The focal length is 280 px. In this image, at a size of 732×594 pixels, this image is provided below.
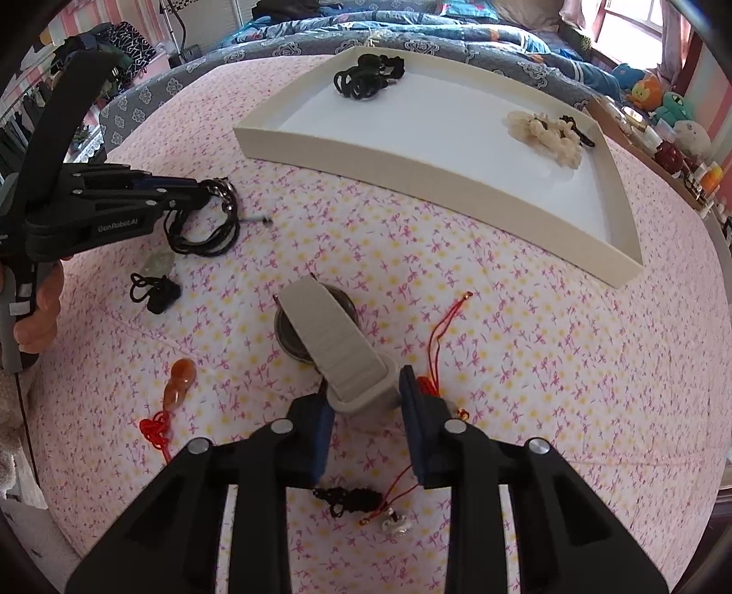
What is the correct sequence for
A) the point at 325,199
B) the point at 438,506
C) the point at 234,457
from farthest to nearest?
the point at 325,199, the point at 438,506, the point at 234,457

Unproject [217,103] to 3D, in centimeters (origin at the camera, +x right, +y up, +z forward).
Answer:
(-19.8, 26.2, 26.4)

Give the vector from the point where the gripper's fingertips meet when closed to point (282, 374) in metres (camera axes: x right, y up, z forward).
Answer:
(-0.045, -0.002, 0.007)

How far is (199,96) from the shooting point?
289 millimetres

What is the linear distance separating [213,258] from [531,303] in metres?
0.20

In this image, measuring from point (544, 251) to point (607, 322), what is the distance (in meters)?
0.07

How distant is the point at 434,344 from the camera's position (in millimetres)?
142

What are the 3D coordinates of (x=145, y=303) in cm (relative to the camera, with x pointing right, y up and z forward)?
(-15.6, -0.2, 15.3)

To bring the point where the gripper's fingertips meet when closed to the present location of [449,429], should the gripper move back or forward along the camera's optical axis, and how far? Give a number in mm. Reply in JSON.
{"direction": "back", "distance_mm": 59}

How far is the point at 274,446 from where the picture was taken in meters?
0.06

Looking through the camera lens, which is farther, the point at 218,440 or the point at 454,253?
the point at 454,253

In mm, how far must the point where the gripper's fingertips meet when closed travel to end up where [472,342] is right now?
58

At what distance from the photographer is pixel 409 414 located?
0.09 metres

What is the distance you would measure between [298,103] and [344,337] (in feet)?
0.83

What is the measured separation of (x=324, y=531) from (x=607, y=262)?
9.21 inches

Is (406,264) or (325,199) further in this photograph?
(325,199)

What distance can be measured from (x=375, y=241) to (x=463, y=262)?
0.05 metres

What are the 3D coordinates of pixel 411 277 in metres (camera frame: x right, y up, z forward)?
(0.025, 0.013, 0.157)

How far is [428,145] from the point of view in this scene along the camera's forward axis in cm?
20.3

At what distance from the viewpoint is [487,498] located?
0.148 ft

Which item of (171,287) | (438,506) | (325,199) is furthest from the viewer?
(325,199)

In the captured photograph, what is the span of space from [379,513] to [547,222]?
0.18 metres

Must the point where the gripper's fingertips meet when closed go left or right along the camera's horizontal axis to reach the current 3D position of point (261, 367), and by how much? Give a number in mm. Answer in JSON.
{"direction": "left", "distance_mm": 56}

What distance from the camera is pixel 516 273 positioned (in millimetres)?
157

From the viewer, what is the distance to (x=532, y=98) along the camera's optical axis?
0.23 metres

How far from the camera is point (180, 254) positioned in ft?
0.55

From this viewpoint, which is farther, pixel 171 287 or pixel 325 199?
pixel 325 199
